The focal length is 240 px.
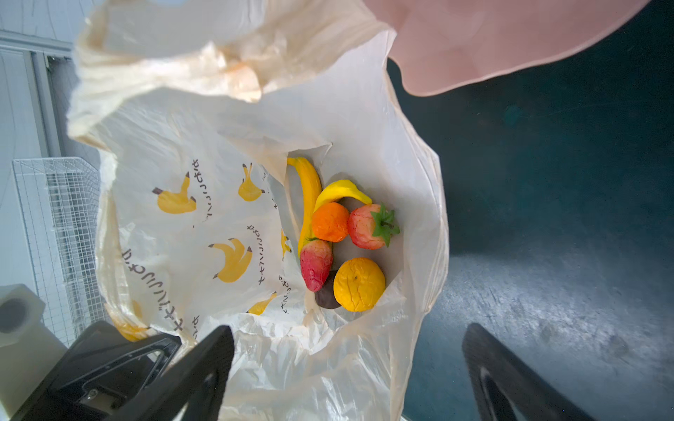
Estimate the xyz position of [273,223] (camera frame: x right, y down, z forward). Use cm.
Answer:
(-11.5, 3.1, 38.3)

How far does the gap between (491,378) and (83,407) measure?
0.977ft

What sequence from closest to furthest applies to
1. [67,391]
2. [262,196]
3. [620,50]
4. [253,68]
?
[253,68] < [620,50] < [67,391] < [262,196]

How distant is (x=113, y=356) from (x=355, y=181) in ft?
0.970

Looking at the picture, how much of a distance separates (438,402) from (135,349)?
1.057 feet

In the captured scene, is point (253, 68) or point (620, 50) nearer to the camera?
point (253, 68)

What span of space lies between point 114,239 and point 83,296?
597mm

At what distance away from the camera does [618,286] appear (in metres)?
0.160

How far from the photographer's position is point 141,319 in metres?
0.192

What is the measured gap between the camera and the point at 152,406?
57 millimetres

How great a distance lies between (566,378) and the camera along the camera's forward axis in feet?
0.617

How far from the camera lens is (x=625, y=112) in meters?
0.149

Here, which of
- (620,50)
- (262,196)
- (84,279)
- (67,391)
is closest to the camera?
(620,50)

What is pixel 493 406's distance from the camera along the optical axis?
7.8cm

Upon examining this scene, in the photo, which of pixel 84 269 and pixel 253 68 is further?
pixel 84 269

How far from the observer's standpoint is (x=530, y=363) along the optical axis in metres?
0.206

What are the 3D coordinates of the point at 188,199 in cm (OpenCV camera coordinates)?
(-15.9, -0.3, 23.9)

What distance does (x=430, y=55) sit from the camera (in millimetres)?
196

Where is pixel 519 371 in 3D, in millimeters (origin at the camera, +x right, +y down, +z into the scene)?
(49, 44, 66)

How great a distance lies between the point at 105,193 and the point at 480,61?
0.914 ft

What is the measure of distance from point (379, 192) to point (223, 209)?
19.8cm

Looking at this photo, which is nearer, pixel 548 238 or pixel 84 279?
pixel 548 238

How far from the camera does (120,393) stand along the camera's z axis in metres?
0.205
